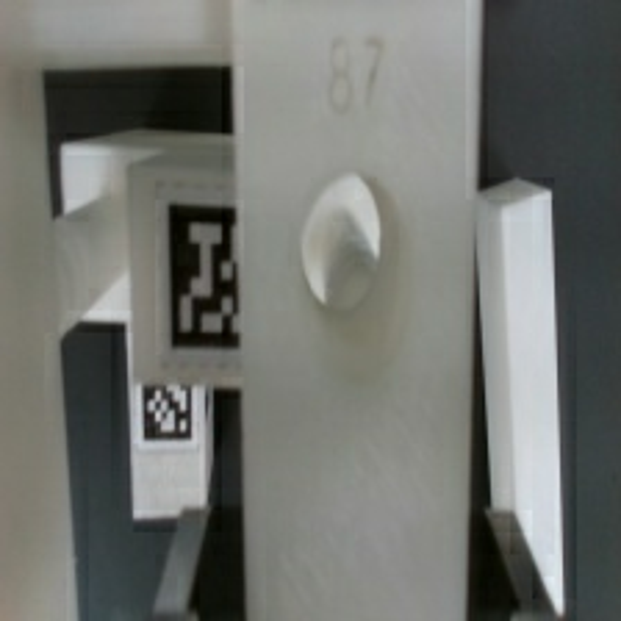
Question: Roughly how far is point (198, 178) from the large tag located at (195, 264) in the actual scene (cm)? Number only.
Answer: 1.2

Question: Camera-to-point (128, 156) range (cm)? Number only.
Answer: 13.5

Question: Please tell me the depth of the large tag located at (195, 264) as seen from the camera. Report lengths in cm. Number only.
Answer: 10.8

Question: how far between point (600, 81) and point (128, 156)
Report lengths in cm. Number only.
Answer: 20.1

